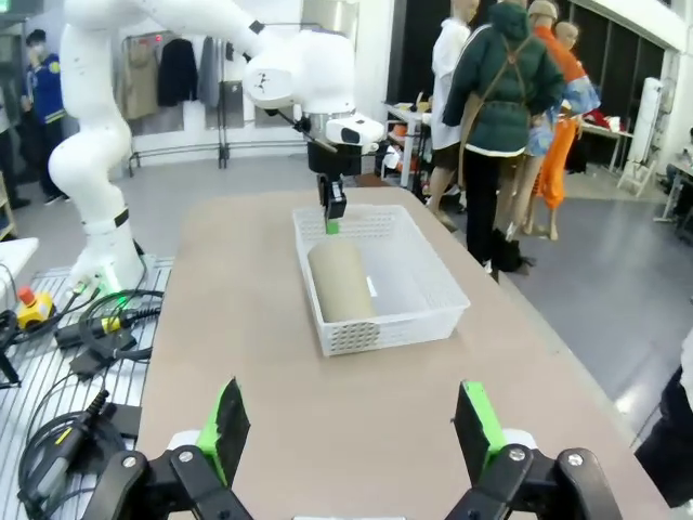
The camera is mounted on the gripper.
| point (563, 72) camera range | 1589 mm |
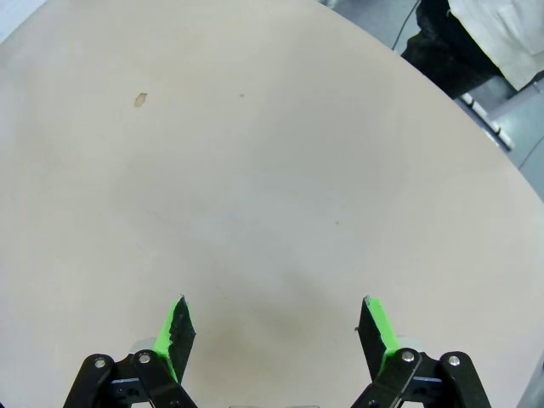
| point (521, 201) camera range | 313 mm |
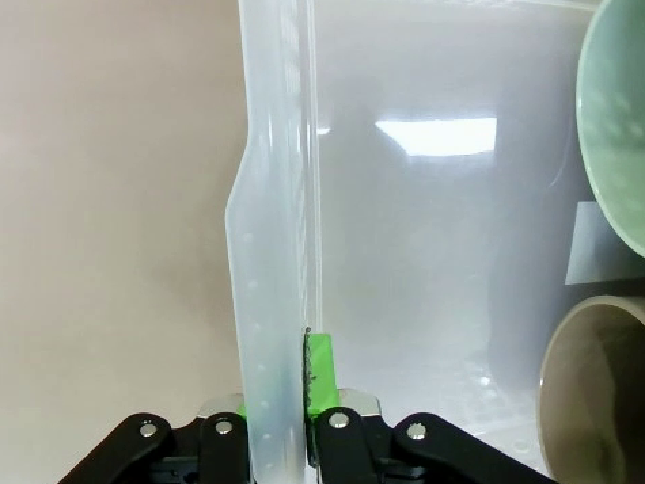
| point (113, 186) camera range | 183 mm |
